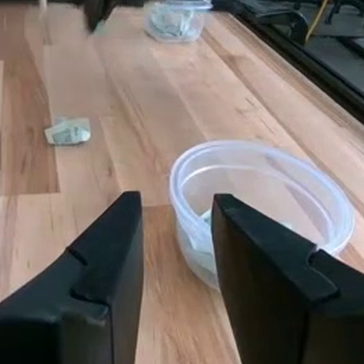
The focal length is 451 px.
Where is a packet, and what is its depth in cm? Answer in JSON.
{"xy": [66, 133], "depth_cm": 40.2}
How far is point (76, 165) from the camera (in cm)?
37.1
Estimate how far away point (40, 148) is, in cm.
38.6
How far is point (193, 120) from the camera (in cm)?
45.8
